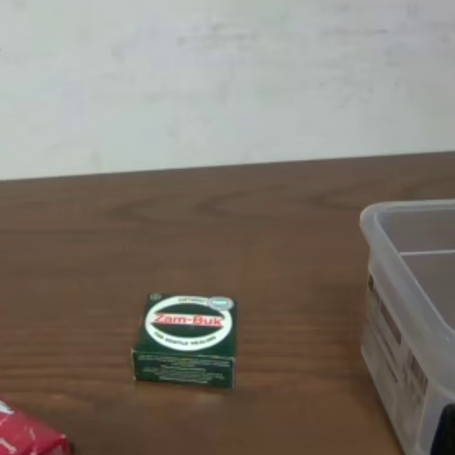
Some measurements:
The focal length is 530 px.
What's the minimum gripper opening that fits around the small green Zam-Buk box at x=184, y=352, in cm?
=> 5.8 cm
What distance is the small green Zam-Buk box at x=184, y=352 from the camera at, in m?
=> 0.320 m
